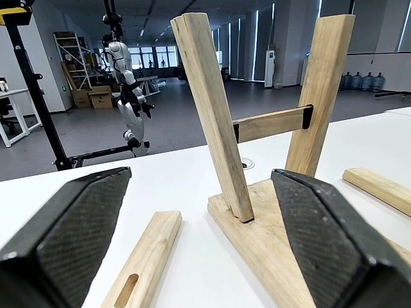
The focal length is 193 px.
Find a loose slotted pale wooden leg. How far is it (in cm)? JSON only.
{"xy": [144, 260], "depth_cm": 20.1}
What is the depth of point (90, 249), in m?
0.065
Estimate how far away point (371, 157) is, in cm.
42.6
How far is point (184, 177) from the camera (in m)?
0.389
